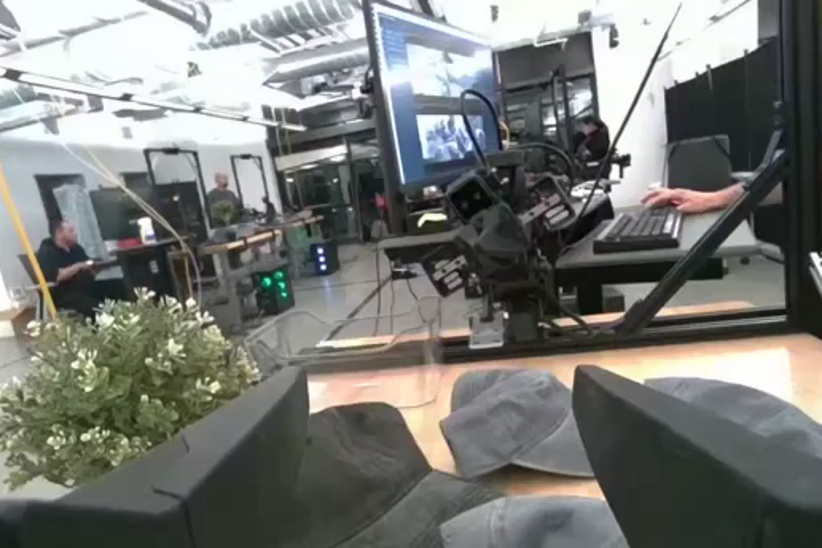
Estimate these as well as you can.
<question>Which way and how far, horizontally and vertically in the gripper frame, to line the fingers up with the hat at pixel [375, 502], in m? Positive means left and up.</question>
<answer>(0.021, -0.230)</answer>
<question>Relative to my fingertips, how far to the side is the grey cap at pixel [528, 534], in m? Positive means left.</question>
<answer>-0.071</answer>
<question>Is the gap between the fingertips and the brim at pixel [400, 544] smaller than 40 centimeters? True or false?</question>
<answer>True.</answer>
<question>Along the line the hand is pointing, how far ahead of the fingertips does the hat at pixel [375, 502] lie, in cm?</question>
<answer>21.8</answer>
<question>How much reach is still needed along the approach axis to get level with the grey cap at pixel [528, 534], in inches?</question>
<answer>5.3</answer>
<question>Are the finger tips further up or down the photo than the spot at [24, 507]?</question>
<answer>Up.</answer>
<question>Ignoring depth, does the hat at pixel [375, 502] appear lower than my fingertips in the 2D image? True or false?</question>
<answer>True.</answer>
